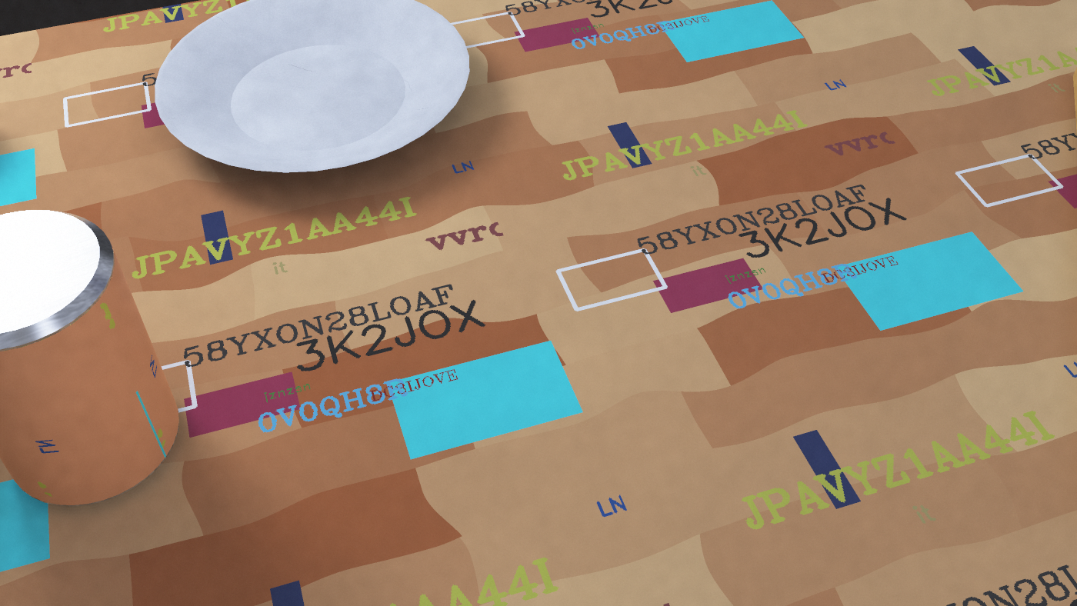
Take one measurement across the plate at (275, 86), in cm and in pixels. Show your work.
Physical size: about 18.0 cm
Endpoints: (155, 86), (465, 86)
Size in the image = 465 - 155 = 310 px
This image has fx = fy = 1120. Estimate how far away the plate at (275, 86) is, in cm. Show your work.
Distance = focal length * physical size / size in the image = 1120 * 18.0 / 310 = 65.0 cm
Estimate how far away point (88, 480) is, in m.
0.462
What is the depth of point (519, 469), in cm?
48.8
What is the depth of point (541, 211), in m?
0.601
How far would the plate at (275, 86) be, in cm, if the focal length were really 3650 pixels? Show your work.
Distance = focal length * physical size / size in the image = 3650 * 18.0 / 310 = 211.9 cm
